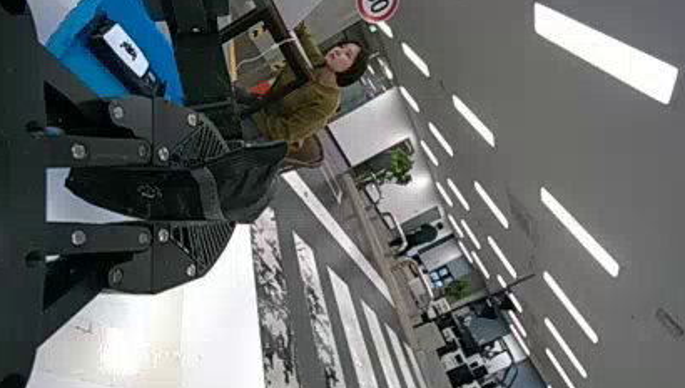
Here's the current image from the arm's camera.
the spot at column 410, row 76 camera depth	7.8 m.
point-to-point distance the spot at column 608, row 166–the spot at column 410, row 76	5.4 m.
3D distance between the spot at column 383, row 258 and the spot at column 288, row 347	5.4 m.
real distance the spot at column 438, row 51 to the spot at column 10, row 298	6.4 m.
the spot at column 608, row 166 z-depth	3.1 m.
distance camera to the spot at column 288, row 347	2.3 m.
